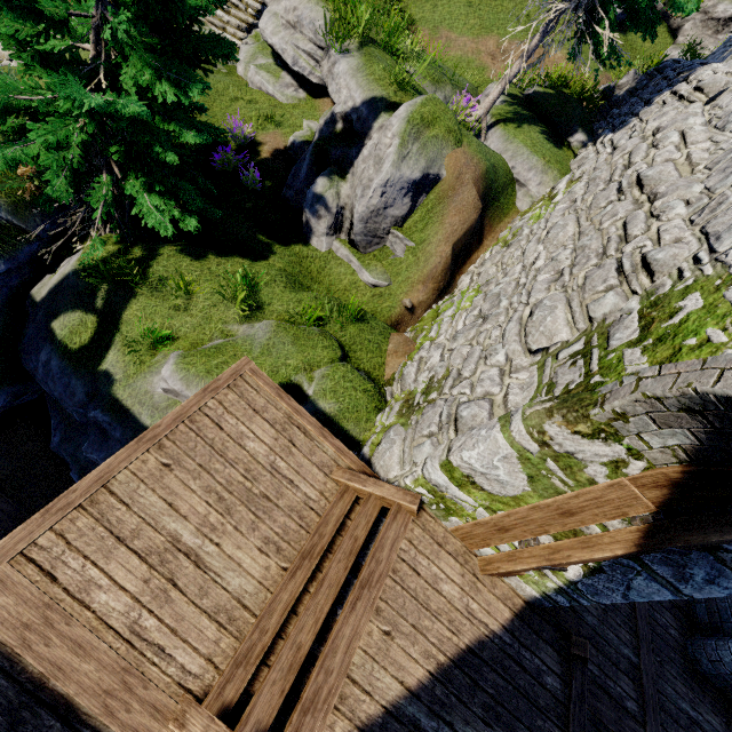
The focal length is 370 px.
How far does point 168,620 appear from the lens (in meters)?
3.13

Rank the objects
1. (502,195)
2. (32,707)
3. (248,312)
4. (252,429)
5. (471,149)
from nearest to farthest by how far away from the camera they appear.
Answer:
(32,707) < (252,429) < (248,312) < (471,149) < (502,195)

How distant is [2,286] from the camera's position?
6.77 meters

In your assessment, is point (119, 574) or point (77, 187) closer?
point (119, 574)

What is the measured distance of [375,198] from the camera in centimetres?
723

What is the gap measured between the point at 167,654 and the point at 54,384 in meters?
5.63

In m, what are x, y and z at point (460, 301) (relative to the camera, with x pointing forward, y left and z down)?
(7.48, -1.93, -1.32)

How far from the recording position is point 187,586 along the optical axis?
3.31 metres

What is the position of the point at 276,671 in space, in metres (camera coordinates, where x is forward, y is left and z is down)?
(3.05, 0.75, 2.55)

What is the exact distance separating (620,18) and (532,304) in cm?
1897

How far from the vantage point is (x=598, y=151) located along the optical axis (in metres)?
8.84

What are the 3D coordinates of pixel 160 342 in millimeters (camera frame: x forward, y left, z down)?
(6531, 3664, -418)

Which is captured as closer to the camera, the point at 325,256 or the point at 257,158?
the point at 325,256

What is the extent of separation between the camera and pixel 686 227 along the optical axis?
160 inches

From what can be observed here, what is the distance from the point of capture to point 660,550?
300 centimetres

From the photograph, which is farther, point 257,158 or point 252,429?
point 257,158

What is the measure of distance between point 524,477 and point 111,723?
3798mm

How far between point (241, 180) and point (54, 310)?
4710mm

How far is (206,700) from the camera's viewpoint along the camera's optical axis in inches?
114

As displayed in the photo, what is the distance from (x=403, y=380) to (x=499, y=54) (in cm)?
1505

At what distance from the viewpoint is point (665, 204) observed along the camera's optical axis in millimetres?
4566

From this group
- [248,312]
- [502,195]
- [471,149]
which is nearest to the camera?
[248,312]

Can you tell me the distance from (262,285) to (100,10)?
169 inches
